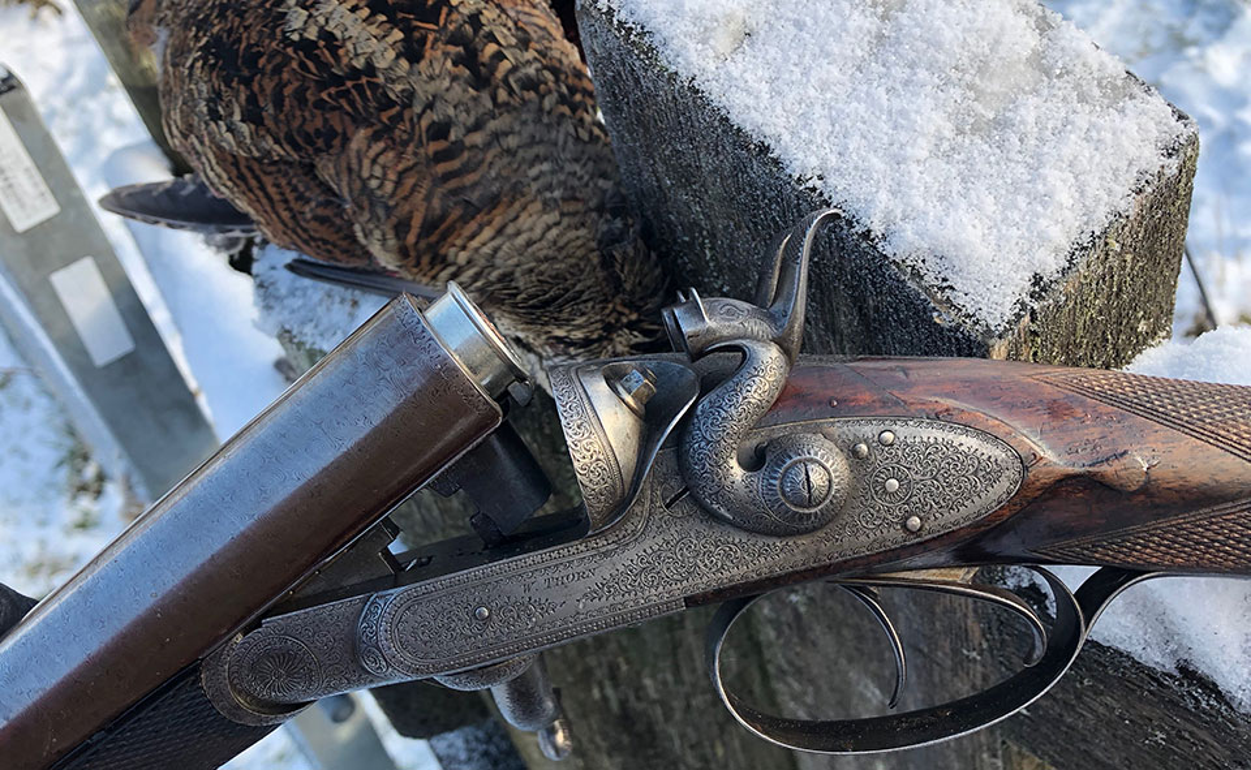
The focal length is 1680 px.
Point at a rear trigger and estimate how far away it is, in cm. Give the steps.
Position in the image: (966, 590)
Opposite edges: (838, 580), (1041, 622)
Size in pixels = sqrt((1041 - 838)^2 + (622 - 580)^2) = 207 px
Physical size ≈ 4.1 cm
Distance = focal length * physical size / size in pixels = 1680 * 4.1 / 207 = 33.3 cm
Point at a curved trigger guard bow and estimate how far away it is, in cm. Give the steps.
Position in the image: (931, 715)
Opposite edges: (739, 723), (1161, 575)
Size in pixels = sqrt((1161 - 739)^2 + (723 - 575)^2) = 447 px
Physical size ≈ 9.4 cm
Distance = focal length * physical size / size in pixels = 1680 * 9.4 / 447 = 35.3 cm
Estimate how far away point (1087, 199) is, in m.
0.334
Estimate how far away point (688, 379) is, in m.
0.310
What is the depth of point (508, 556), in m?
0.318
